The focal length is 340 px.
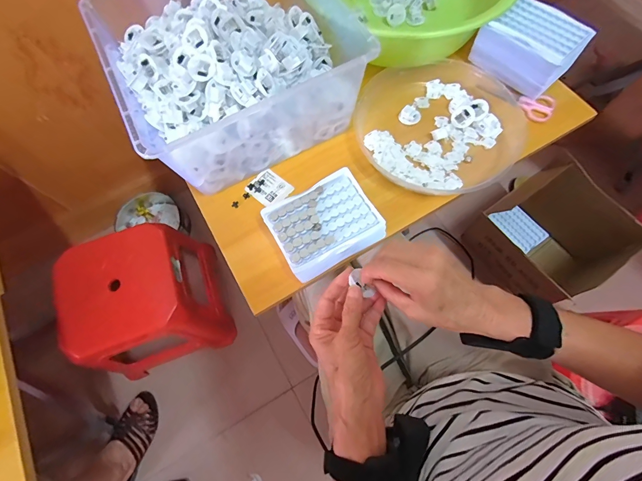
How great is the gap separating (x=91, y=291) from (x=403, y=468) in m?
0.676

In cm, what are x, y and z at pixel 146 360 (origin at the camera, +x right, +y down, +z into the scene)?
(-46.1, 31.9, 89.3)

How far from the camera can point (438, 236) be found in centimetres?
97.9

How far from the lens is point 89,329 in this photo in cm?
68.3

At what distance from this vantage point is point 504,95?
519mm

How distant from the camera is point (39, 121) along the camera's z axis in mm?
689

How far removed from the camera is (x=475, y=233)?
0.911m

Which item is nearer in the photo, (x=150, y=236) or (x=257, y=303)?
(x=257, y=303)

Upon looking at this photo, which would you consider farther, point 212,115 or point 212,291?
point 212,291

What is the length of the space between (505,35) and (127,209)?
3.485ft

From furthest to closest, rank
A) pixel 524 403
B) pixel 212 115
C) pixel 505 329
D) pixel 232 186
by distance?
pixel 232 186 → pixel 212 115 → pixel 524 403 → pixel 505 329

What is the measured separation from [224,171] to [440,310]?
0.325 metres

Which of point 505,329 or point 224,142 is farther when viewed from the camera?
point 224,142

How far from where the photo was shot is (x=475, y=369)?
1.434ft

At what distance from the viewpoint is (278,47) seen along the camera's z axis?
43.9cm

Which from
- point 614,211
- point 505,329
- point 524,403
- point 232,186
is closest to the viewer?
point 505,329

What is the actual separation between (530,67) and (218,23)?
439mm

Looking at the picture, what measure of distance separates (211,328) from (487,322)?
0.671 metres

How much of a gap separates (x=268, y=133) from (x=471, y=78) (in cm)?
33.7

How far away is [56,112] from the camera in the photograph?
68.9 centimetres

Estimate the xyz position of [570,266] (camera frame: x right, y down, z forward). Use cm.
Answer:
(69.0, 7.3, 93.3)

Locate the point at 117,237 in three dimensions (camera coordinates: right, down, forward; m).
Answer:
(-0.438, -0.006, 0.726)

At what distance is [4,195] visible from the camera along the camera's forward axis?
35.93 inches
